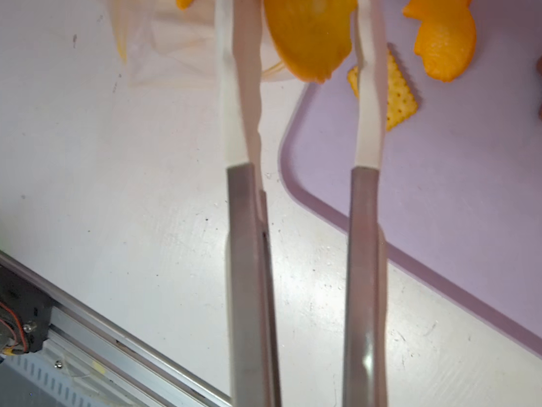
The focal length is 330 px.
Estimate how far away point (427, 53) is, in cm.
21.3
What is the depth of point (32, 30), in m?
0.310
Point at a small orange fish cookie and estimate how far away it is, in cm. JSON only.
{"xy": [446, 39], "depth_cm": 20.7}
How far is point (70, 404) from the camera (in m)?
0.385
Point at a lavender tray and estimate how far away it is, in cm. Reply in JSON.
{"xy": [528, 210], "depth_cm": 22.6}
